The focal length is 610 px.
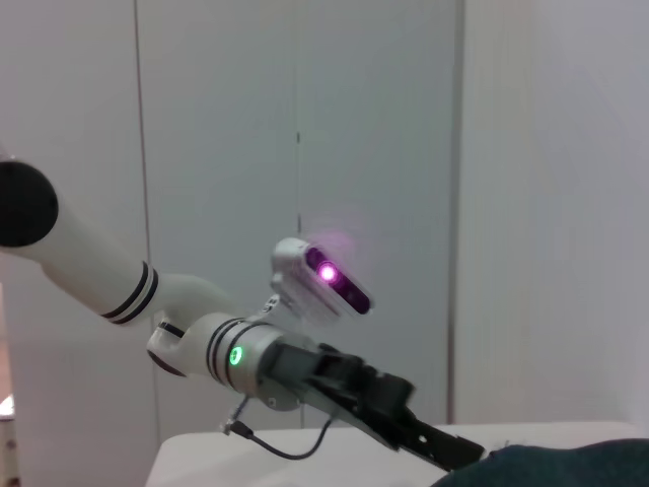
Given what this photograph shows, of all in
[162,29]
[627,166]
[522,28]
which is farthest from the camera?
[162,29]

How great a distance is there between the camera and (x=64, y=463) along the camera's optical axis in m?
1.600

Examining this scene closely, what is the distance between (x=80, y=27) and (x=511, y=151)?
90.5 centimetres

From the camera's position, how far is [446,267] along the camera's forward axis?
1389 mm

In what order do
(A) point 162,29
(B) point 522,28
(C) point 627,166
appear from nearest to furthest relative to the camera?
(C) point 627,166, (B) point 522,28, (A) point 162,29

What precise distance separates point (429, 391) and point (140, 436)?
2.424 ft

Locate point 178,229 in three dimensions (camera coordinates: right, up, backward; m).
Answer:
(-0.346, 0.037, -1.399)

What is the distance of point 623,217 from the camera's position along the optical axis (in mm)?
723

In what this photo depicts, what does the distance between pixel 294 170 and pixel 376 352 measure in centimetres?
46.9

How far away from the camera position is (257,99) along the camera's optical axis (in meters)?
1.310

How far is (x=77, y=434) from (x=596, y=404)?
4.184ft

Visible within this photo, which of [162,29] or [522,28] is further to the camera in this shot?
[162,29]

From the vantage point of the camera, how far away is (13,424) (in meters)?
1.582

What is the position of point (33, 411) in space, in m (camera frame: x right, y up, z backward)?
(-0.751, -0.418, -1.567)

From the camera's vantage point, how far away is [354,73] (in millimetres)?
1282

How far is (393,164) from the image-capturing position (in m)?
1.341

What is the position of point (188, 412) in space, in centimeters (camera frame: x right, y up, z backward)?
(-35.8, -41.6, -154.4)

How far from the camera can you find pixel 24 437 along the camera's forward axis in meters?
1.586

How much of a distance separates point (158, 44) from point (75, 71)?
188 mm

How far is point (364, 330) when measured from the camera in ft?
4.723

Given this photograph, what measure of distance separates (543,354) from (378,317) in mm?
508

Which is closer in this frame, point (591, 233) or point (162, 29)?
point (591, 233)
